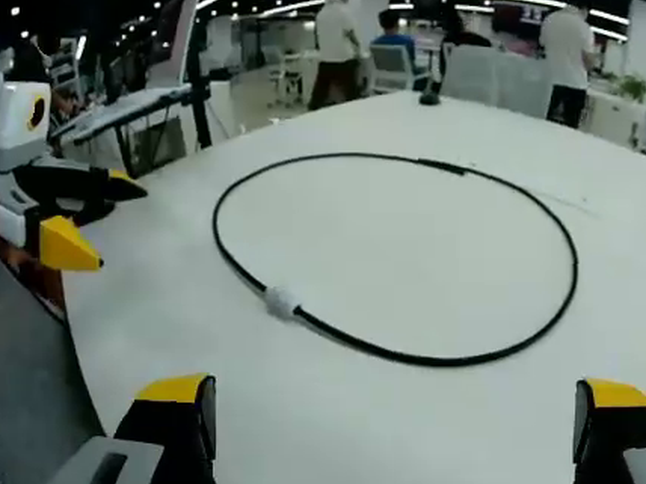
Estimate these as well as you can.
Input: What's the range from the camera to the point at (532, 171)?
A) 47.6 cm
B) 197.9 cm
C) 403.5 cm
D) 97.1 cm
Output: A
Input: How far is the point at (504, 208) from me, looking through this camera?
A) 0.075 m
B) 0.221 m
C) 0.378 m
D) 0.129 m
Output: C
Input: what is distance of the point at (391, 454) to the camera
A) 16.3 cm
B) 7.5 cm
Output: A
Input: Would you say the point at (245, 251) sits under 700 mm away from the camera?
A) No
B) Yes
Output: B
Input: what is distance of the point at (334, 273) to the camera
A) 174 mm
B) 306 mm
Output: B
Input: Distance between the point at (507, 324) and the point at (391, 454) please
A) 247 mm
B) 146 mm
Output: B
